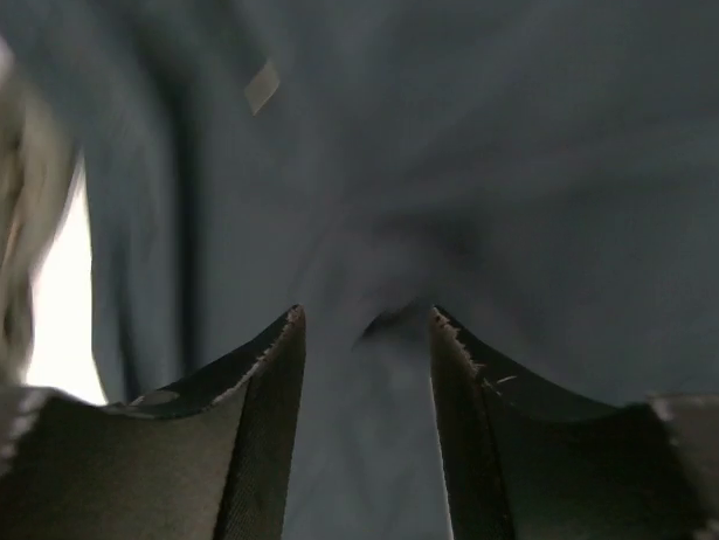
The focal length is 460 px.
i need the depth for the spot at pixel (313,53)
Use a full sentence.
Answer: Relative to the camera, the spot at pixel (313,53) sits at a depth of 30.9 centimetres.
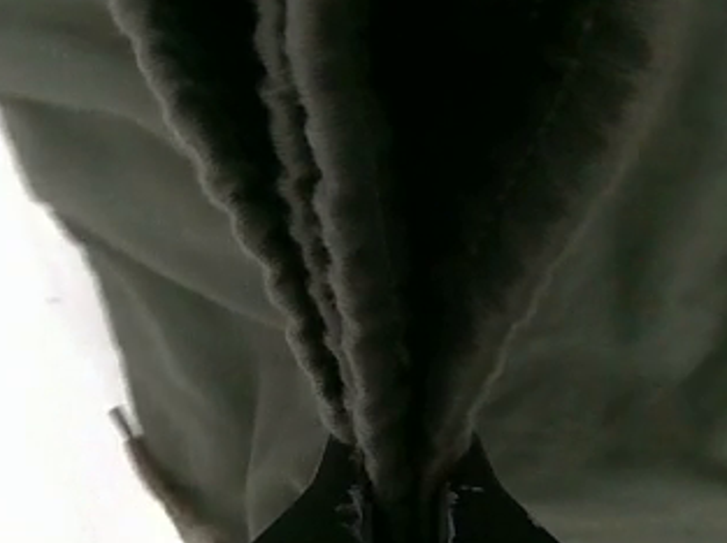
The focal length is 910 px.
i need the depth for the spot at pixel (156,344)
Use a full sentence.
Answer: Relative to the camera, the spot at pixel (156,344) sits at a depth of 31.0 centimetres.
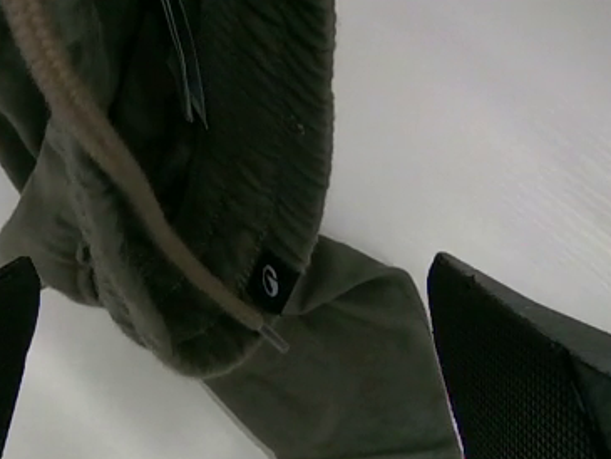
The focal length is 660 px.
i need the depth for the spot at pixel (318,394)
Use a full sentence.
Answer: Relative to the camera, the spot at pixel (318,394) sits at a depth of 34.3 centimetres.
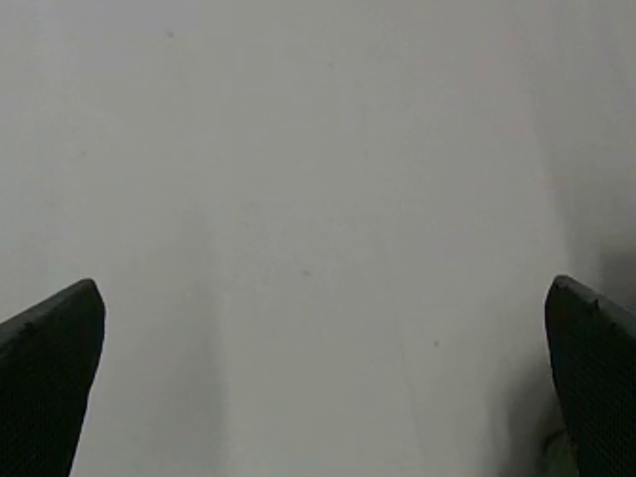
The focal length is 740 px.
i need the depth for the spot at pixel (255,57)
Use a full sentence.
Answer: Relative to the camera, the spot at pixel (255,57) sits at a depth of 33.4 centimetres.
